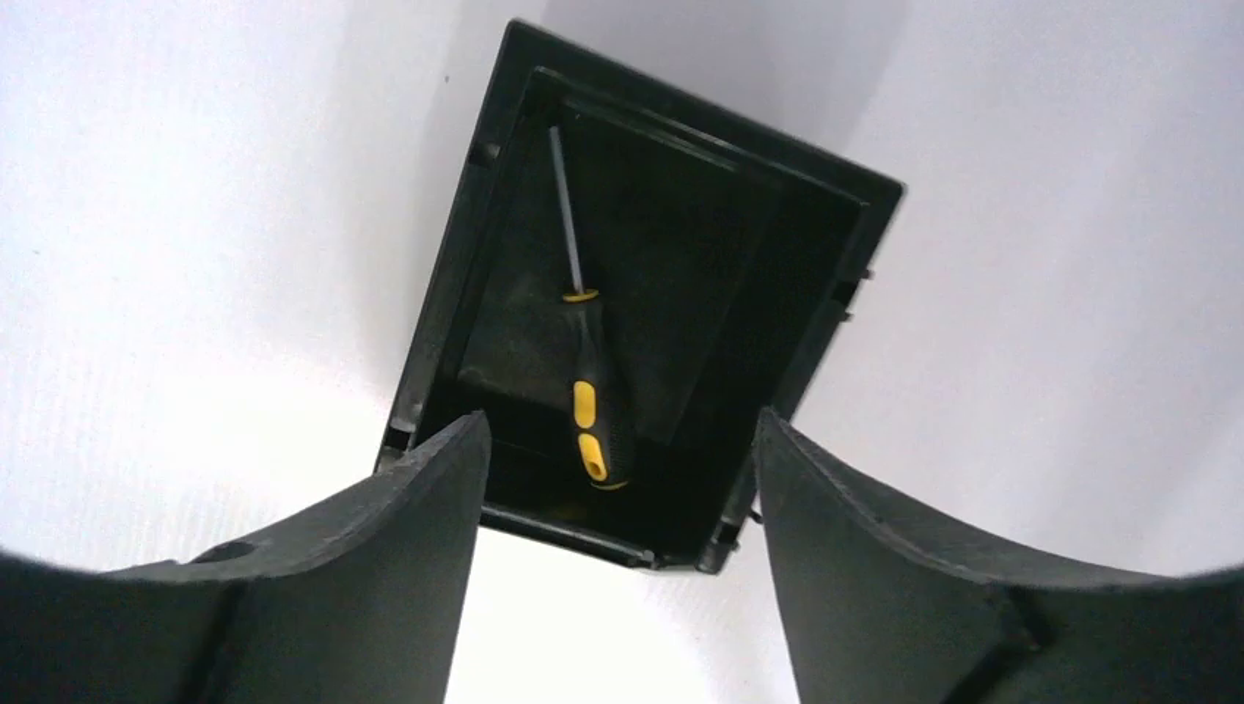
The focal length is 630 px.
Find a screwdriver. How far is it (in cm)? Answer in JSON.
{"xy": [597, 389], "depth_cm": 24.9}
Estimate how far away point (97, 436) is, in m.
0.26
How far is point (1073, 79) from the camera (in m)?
0.24
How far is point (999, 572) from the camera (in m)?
0.06
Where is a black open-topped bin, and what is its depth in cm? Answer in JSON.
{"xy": [732, 220], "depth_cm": 24.8}
